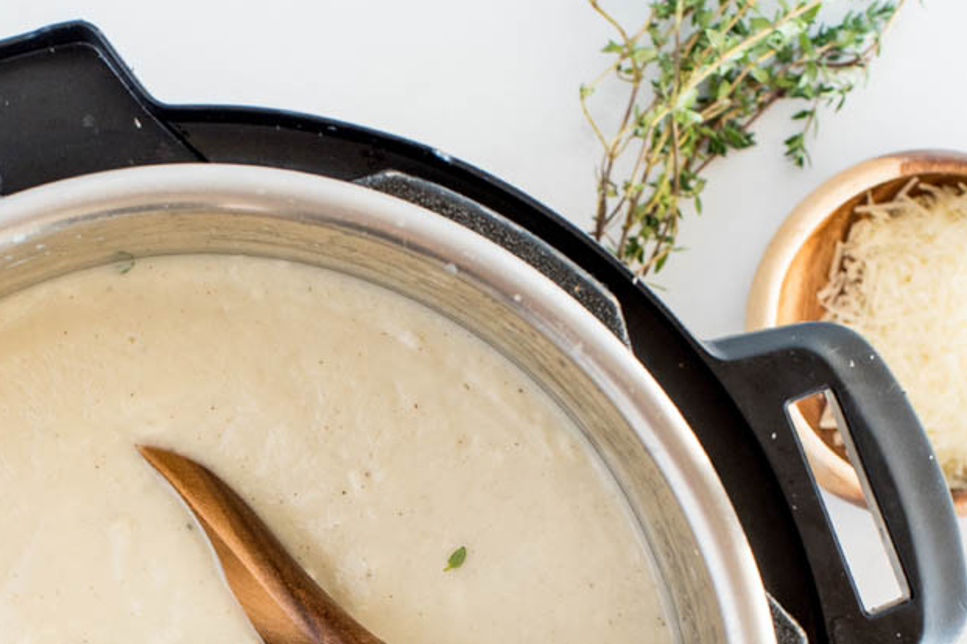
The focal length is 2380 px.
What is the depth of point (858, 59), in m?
0.54
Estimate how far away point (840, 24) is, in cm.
53.7
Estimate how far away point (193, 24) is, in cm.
53.5
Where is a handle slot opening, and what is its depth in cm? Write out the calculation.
Location: (855, 518)
Edges: (813, 391), (888, 607)
Size in pixels = √((888 − 813)² + (607 − 391)²) = 229 px
Actual size ≈ 5.2 cm
Distance from the camera = focal length × actual size / size in pixels = 2380 × 5.2 / 229 = 54.0 cm
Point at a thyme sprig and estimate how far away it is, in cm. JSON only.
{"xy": [723, 39], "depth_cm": 50.6}
